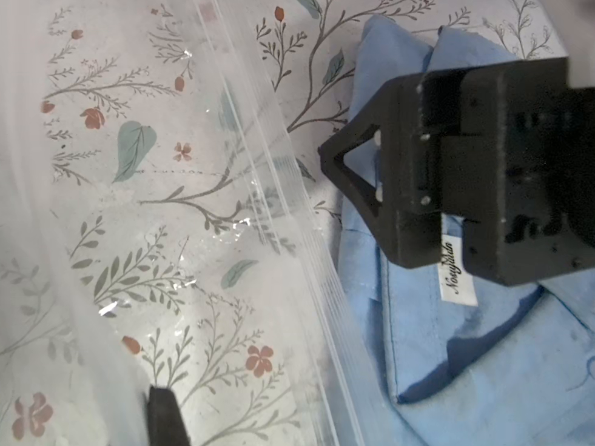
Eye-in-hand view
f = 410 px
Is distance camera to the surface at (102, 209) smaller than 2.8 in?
No

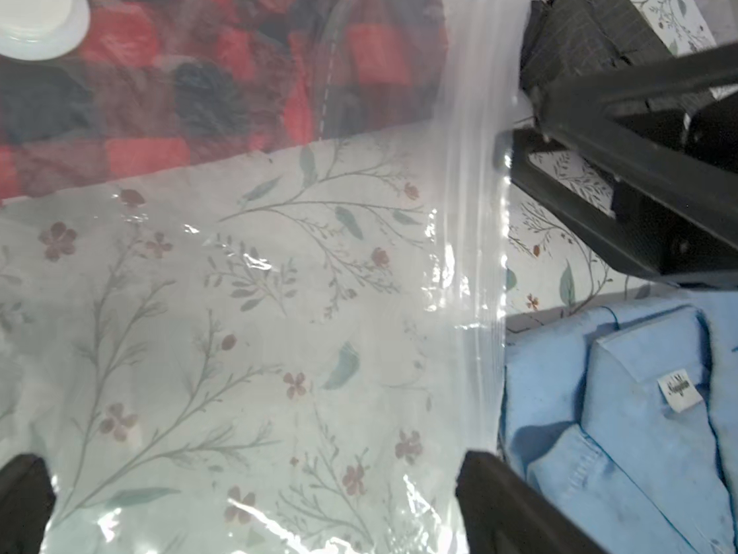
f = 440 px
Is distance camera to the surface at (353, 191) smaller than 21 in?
Yes

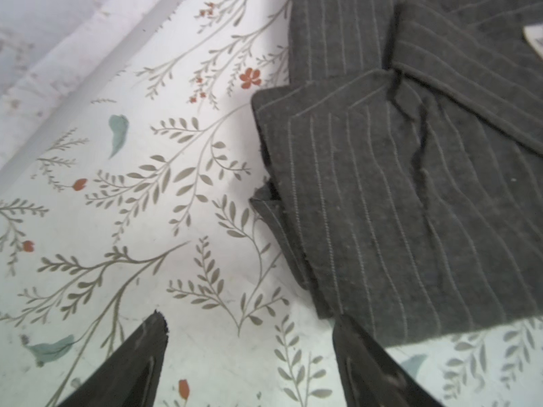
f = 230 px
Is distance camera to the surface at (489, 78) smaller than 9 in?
Yes

